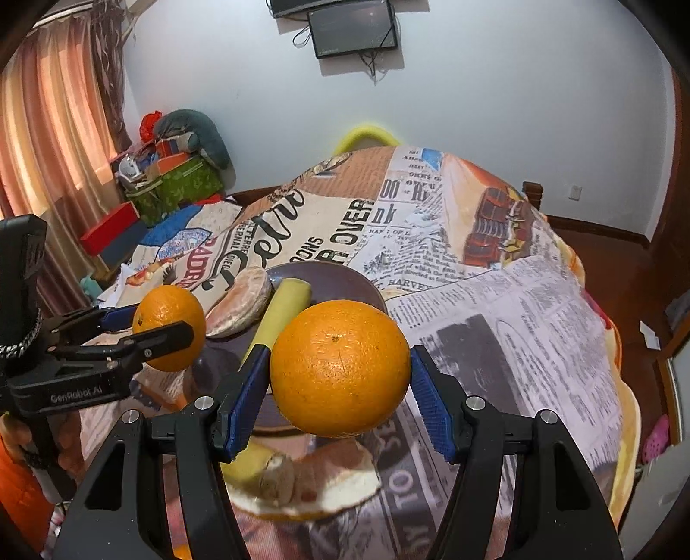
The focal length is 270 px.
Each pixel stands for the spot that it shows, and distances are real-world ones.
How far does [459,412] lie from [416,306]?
0.605 ft

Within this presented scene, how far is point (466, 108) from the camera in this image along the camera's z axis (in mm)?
982

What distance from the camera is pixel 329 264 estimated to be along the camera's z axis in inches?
11.75

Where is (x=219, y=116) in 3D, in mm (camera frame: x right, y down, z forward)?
(-728, -1051, 1289)

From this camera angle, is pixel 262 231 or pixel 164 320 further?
pixel 262 231

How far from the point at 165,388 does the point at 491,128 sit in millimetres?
1526

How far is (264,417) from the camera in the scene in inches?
7.29

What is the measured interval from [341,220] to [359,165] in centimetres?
17.1

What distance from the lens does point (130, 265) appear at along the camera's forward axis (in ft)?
2.66

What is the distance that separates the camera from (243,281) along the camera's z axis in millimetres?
285

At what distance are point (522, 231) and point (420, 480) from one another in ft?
1.30

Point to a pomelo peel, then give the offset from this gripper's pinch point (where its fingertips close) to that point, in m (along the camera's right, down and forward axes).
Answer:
[337, 487], offset (-0.001, 0.086, 0.000)

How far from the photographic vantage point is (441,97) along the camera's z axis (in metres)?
0.98

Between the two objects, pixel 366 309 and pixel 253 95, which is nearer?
pixel 366 309

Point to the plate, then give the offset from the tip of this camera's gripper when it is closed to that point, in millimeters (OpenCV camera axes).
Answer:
(341, 284), offset (3, -38, 146)

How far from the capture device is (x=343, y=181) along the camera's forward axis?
0.50m

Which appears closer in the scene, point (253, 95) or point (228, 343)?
point (228, 343)

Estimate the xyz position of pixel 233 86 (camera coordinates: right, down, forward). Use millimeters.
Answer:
(-598, -1156, 1143)

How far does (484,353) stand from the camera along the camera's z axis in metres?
0.20
